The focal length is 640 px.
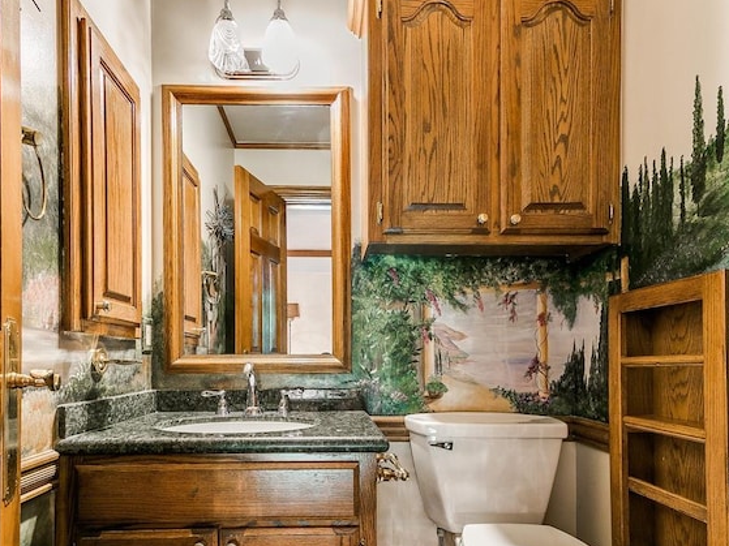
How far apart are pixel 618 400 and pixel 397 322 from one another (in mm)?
737

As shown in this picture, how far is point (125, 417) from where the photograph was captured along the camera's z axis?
6.06ft

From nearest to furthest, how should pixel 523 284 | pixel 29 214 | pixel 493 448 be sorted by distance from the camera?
pixel 29 214, pixel 493 448, pixel 523 284

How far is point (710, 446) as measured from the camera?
1.36 m

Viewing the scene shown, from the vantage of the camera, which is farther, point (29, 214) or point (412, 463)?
point (412, 463)

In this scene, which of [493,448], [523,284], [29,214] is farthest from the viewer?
[523,284]

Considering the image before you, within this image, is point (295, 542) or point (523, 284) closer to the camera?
point (295, 542)

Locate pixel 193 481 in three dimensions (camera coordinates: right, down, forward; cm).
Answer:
(-41, 50, 149)

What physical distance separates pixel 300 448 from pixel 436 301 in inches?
33.2

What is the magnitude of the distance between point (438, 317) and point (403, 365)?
0.67 feet

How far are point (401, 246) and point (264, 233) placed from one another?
1.65ft

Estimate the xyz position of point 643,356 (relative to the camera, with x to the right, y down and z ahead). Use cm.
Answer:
(74, 22, 171)

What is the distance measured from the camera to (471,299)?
7.14ft

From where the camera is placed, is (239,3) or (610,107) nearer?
(610,107)

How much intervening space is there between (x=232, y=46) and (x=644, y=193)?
4.52 ft

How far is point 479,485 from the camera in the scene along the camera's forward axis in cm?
185

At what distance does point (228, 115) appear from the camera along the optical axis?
220 cm

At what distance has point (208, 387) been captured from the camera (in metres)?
2.13

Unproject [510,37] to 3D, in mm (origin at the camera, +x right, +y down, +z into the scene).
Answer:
(423, -684, 1872)

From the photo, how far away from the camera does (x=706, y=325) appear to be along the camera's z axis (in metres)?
1.38

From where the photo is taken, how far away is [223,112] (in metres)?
2.20

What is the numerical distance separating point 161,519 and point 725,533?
1.23 meters

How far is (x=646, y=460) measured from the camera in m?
1.73
